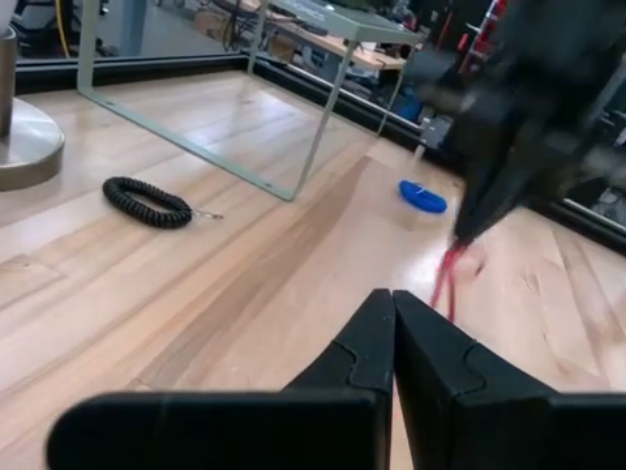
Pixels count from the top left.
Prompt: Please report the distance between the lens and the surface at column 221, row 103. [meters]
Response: About 0.519 m from the camera.

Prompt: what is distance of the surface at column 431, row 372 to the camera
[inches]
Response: 2.6 in from the camera.

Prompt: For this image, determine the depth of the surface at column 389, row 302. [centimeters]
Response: Roughly 9.5 cm.

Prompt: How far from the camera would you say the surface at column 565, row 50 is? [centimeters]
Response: 19.4 cm.

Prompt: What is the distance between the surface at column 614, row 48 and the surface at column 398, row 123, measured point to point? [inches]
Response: I get 19.8 in.

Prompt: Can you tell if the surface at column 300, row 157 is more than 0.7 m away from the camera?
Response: No

